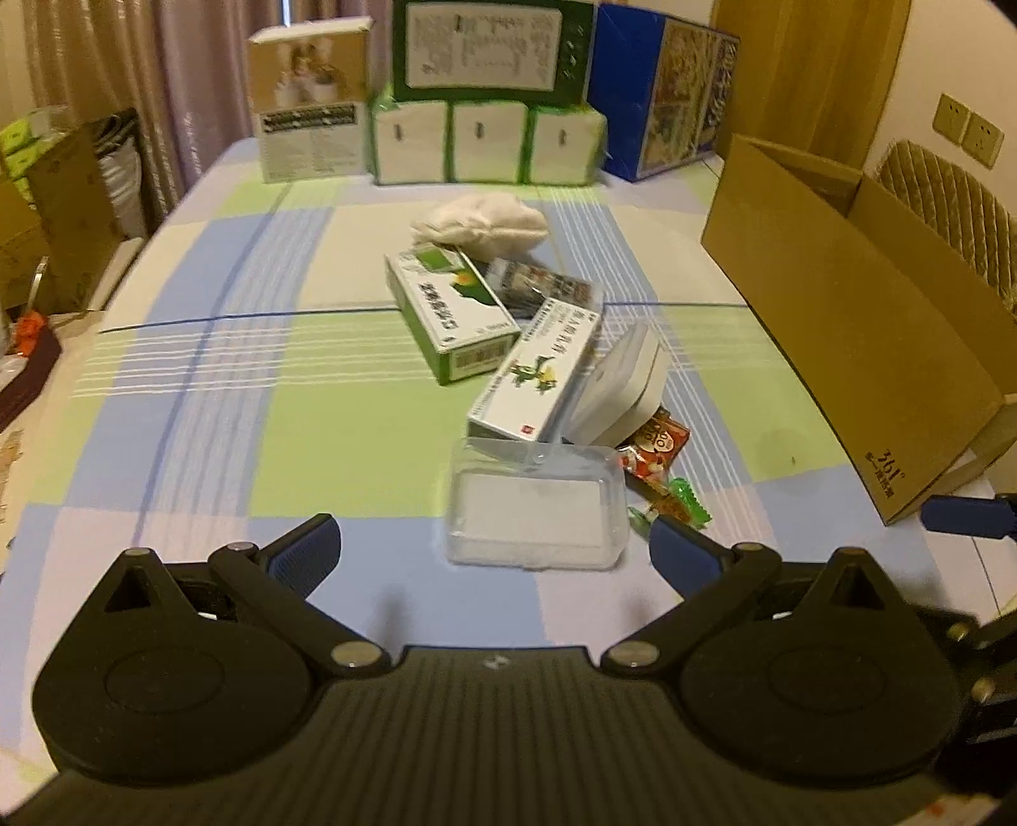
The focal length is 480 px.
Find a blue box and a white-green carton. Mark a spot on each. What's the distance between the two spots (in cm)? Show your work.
Blue box: at (662, 73), depth ≈ 42.0 cm
White-green carton: at (524, 397), depth ≈ 25.9 cm
Difference in the image plane ≈ 41.0 cm
Depth difference = 42.0 - 25.9 = 16.1 cm
Straight-line distance = sqrt(difference in the image plane^2 + depth difference^2) = sqrt(41.0^2 + 16.1^2) = 44.0 cm
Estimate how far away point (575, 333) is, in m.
0.300
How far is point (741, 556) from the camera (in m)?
0.090
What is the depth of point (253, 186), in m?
0.468
